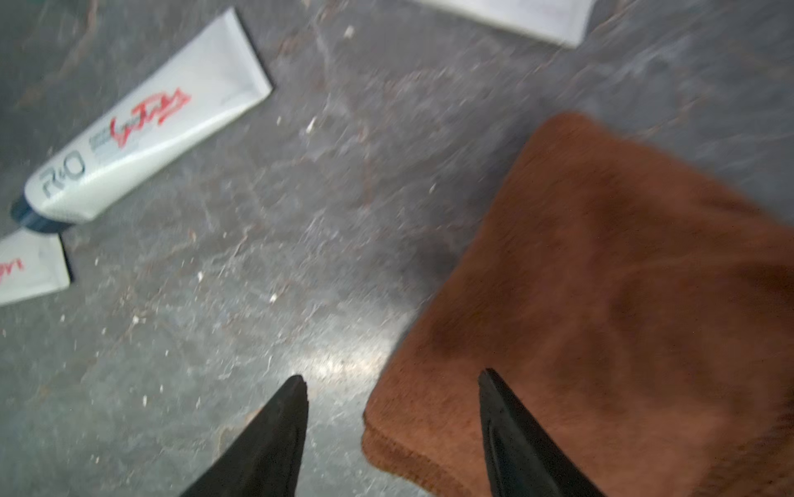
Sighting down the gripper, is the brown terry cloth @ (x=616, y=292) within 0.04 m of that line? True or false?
False

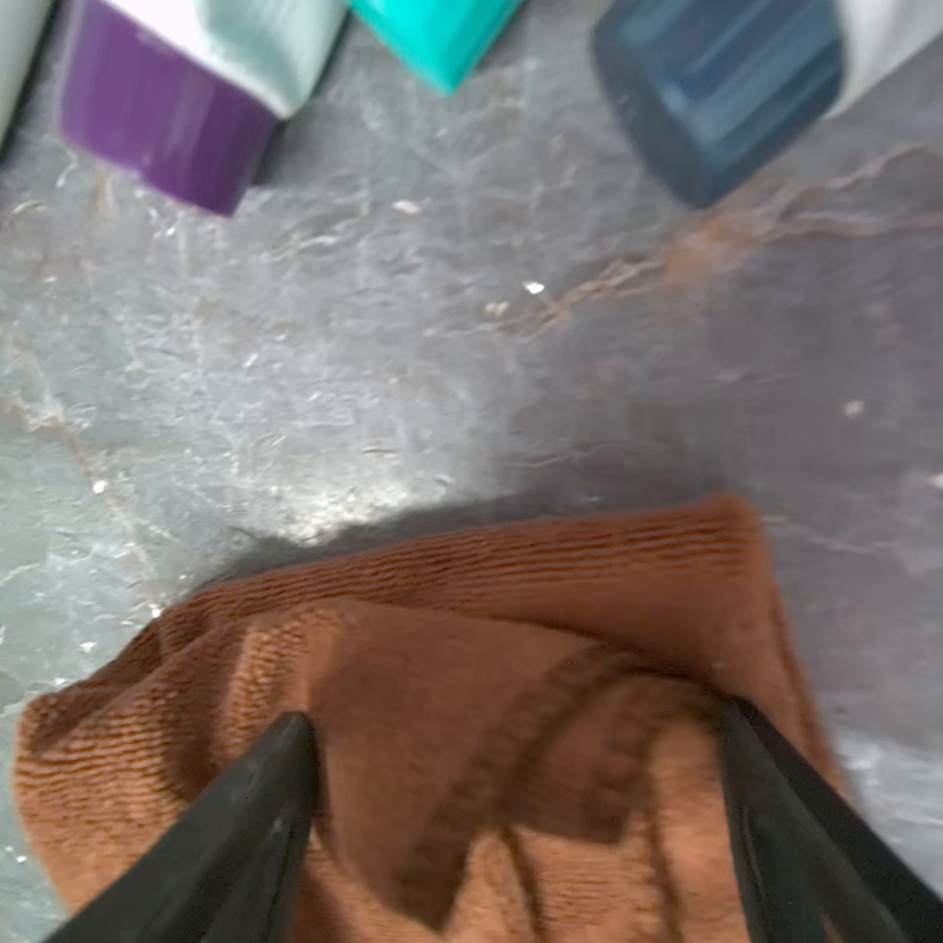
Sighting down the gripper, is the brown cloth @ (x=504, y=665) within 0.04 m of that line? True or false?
True

